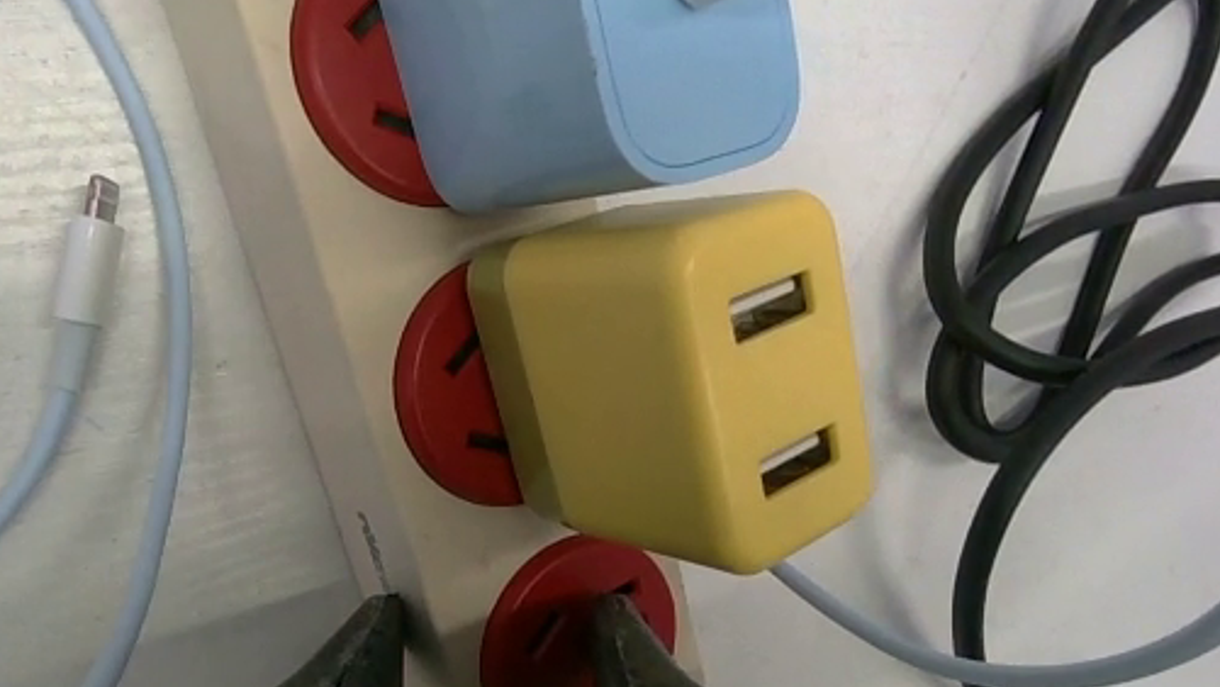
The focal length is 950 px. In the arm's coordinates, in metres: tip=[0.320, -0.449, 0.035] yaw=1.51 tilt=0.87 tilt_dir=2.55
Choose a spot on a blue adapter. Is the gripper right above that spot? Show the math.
Blue adapter: at (563, 71)
Where the gripper would land: (501, 612)
Offset right in the image ≈ -0.014 m (as if seen from straight overhead; perspective puts the point's pixel right of the landing spot)
Offset up in the image ≈ 0.070 m
Image right, in the arm's axes = (cos(yaw), sin(yaw)) = (cos(1.51), sin(1.51)) = (0.061, 0.998)
Image up, in the arm's axes = (-sin(yaw), cos(yaw)) = (-0.998, 0.061)
Move = offset right · image right + offset up · image up = -0.014 · (0.061, 0.998) + 0.070 · (-0.998, 0.061) = (-0.071, -0.010) m
Target = tip + move = (0.320, -0.449) + (-0.071, -0.010) = (0.249, -0.459) m
Length of the move = √((-0.071)² + (-0.010)²) = 0.072 m
Lined up (within 0.02 m)? 0.072 ≥ 0.02, so no
